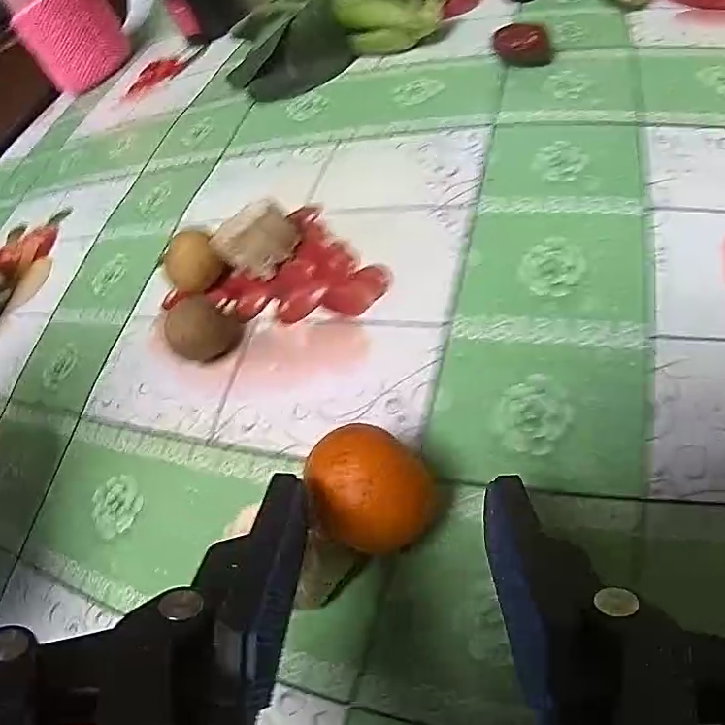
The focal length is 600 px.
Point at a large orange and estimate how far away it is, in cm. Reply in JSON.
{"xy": [372, 490], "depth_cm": 12.4}
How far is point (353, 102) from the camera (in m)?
0.267
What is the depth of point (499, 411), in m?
0.154
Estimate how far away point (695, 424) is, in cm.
13.4
